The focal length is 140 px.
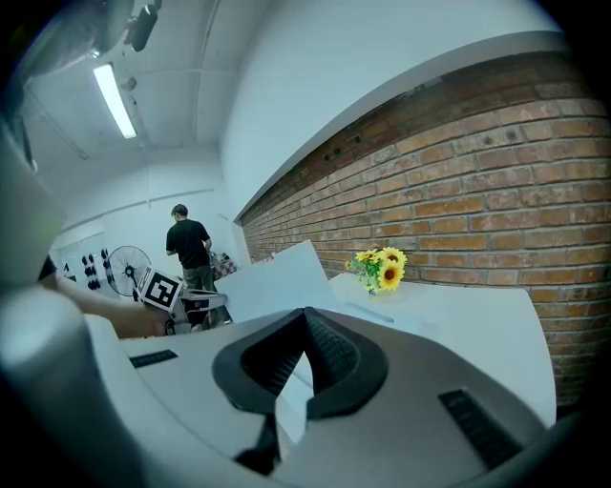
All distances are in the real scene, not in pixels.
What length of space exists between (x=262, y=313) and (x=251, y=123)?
1.40 m

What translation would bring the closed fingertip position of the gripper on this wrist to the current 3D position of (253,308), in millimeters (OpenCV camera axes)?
(-119, 109, 207)

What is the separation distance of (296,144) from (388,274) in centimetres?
69.7

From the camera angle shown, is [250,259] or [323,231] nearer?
[323,231]

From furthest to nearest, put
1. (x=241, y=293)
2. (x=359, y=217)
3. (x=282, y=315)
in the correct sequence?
(x=359, y=217)
(x=241, y=293)
(x=282, y=315)

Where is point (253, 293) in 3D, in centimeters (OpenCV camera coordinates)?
(-12.2, 12.2, 31.2)

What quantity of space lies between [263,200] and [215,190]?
1.68 m

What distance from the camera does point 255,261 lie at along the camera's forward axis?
7.950ft

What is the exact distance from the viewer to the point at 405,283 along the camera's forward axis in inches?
19.83

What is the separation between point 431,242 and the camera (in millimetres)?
409

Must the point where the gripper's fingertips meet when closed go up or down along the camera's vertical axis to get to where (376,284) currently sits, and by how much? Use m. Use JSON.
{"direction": "down", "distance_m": 0.088}

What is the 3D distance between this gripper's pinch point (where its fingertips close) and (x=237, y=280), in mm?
267

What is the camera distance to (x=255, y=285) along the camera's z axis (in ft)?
1.02

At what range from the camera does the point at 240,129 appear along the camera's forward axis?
4.039ft

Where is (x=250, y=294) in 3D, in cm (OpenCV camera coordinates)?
(-13.0, 12.6, 31.3)

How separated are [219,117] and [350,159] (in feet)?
8.48

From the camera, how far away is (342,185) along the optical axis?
2.173 feet

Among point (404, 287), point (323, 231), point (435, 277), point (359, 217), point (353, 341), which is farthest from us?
point (323, 231)

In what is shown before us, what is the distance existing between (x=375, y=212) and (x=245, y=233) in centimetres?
233.9

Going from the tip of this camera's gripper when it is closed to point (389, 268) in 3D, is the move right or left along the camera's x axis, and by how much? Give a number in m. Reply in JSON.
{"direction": "right", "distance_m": 0.277}

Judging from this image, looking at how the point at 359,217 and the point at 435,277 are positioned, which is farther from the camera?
the point at 359,217

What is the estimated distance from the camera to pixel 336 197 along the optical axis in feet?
2.33

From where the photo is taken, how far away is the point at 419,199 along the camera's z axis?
413 mm

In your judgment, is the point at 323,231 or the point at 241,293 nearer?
the point at 241,293

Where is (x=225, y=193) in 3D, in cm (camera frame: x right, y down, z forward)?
(-156.8, -90.7, 253.1)

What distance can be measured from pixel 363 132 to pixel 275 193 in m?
0.89

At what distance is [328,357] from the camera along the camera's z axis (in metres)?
0.07
